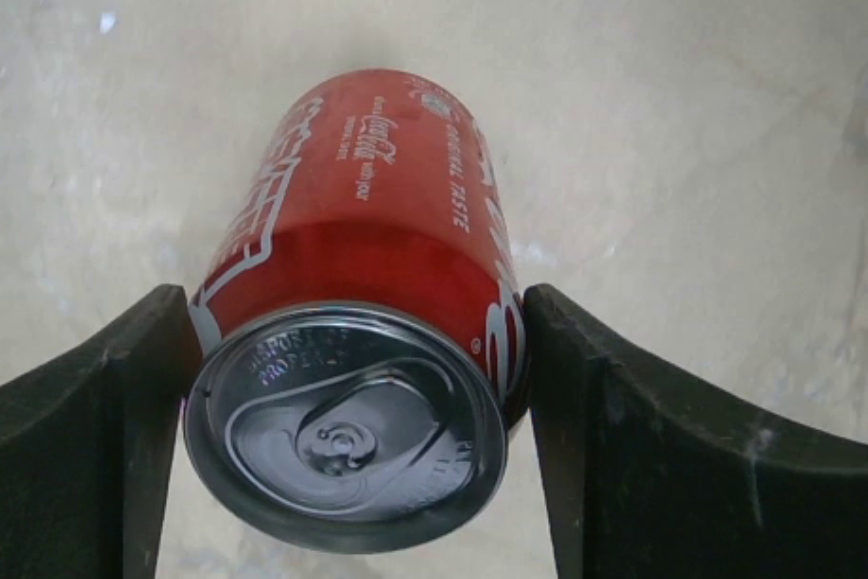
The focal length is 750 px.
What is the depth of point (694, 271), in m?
0.27
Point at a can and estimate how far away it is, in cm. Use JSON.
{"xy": [356, 400], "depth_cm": 11.8}
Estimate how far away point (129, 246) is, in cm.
26.4
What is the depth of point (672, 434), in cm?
7.6
